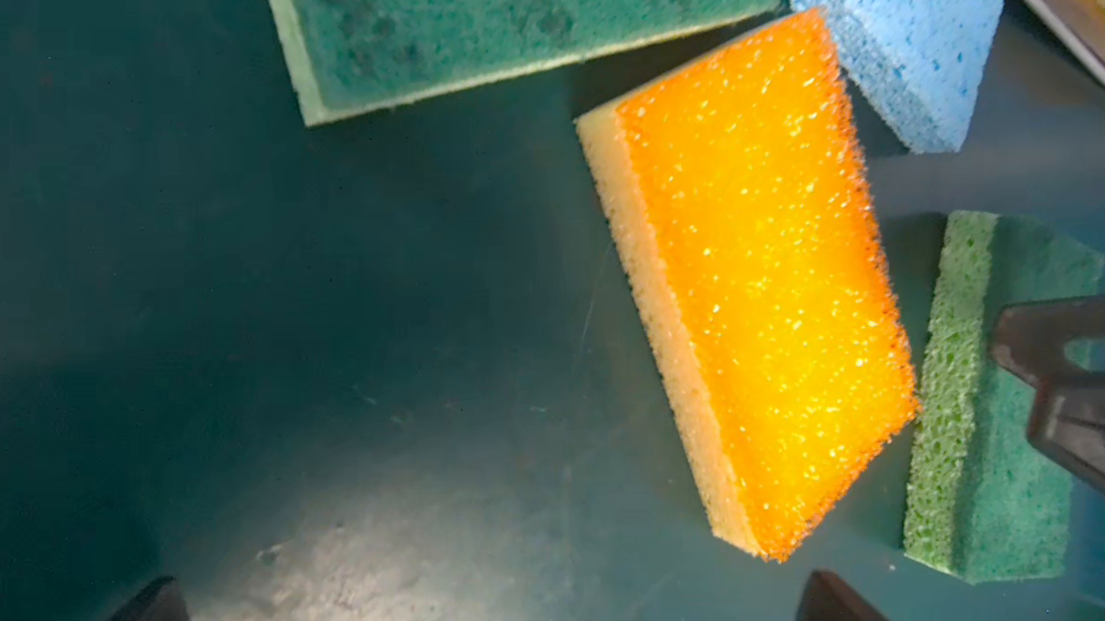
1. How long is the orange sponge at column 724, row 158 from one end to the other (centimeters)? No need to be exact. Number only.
11
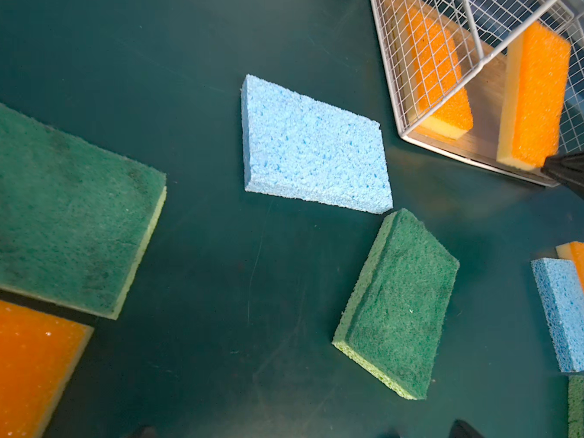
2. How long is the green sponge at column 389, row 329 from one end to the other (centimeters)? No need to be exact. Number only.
11
